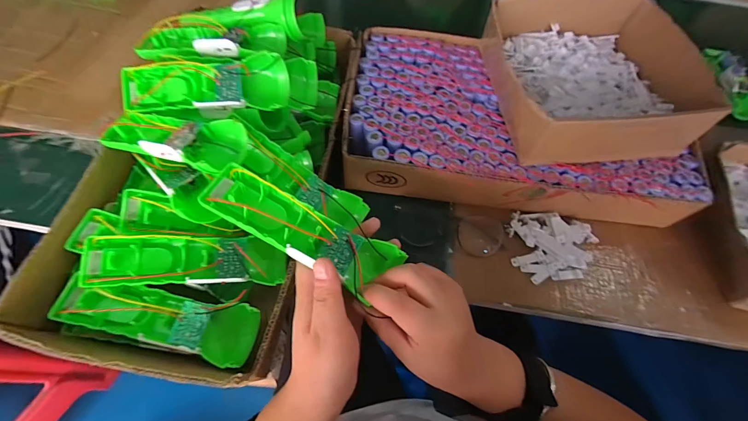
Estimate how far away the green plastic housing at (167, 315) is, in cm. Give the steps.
Opposite edges: (52, 306), (256, 340)
True size ~ 18.1 cm
Size in pixels = sqrt((256 - 52)**2 + (340 - 306)**2) = 207 px
Focal length ~ 330 px
Depth = focal length * true size / size in pixels = 330 * 18.1 / 207 = 28.9 cm
